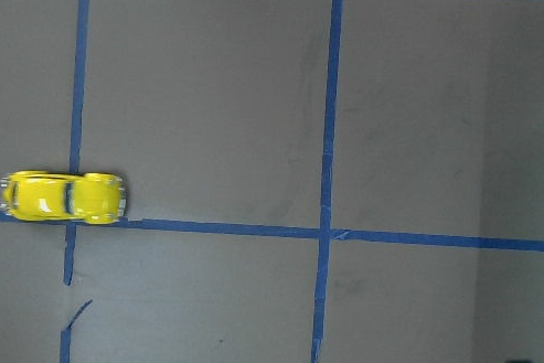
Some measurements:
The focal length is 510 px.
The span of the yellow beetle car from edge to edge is 42 mm.
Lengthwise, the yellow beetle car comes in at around 114 mm.
